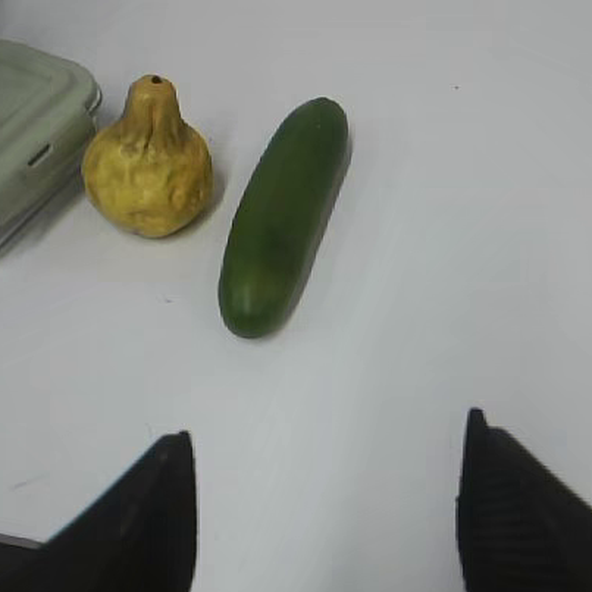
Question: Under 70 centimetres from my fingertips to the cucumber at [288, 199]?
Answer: Yes

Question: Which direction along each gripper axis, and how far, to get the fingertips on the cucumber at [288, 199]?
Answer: Left: 1.7 centimetres; down: 3.0 centimetres; forward: 30.0 centimetres

